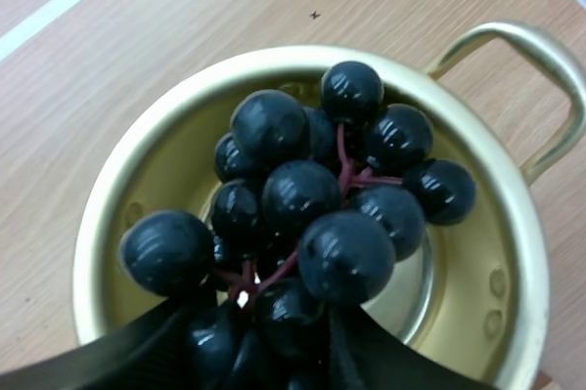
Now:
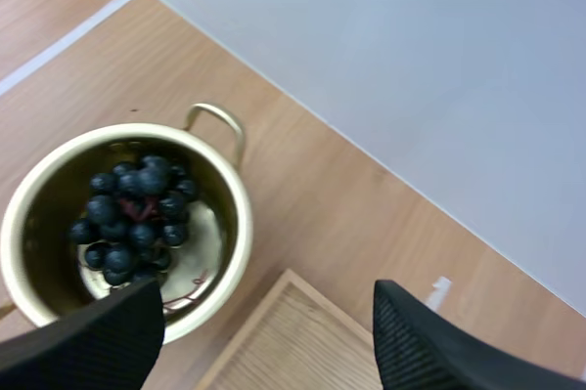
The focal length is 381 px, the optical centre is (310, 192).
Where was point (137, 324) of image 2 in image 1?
on the gripper
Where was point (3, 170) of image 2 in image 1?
[115, 89]
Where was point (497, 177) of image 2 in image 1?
out of view
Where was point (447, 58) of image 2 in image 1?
out of view
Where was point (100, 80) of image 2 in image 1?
out of view
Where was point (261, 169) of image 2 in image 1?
[519, 160]
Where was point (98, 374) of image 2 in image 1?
on the gripper
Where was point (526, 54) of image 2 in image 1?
out of view
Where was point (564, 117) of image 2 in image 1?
out of view
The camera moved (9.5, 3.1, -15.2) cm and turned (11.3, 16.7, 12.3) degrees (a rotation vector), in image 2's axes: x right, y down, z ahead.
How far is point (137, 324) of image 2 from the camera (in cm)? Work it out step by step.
In image 1: it moves with the camera, so can't triangulate
Depth by eye: about 9.9 cm
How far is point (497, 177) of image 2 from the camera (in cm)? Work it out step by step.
In image 1: out of view, so can't triangulate
Depth by eye: about 30.6 cm
